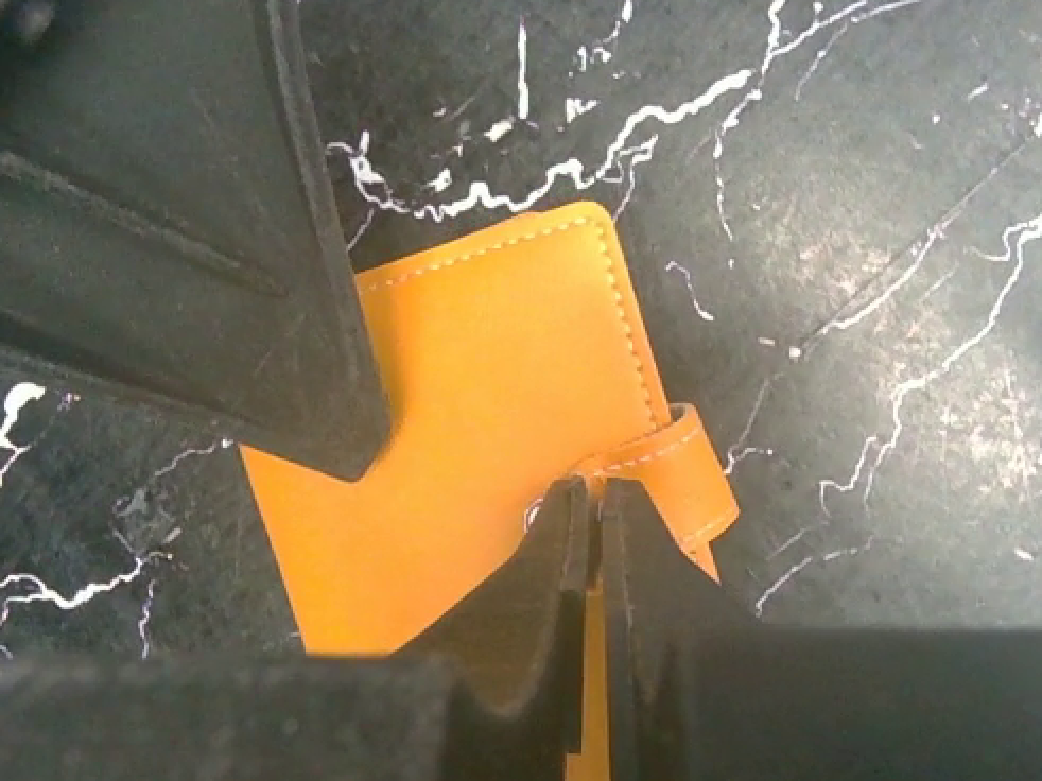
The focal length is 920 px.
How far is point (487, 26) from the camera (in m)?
0.174
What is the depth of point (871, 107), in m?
0.165
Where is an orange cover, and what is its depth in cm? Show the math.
Location: (521, 376)
Endpoints: (261, 514), (658, 382)
Size in pixels = √((658 - 261)² + (514 - 382)²) = 418 px
Physical size ≈ 7.7 cm
Depth = focal length · physical size / size in pixels = 920 · 7.7 / 418 = 16.9 cm
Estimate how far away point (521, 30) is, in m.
0.173
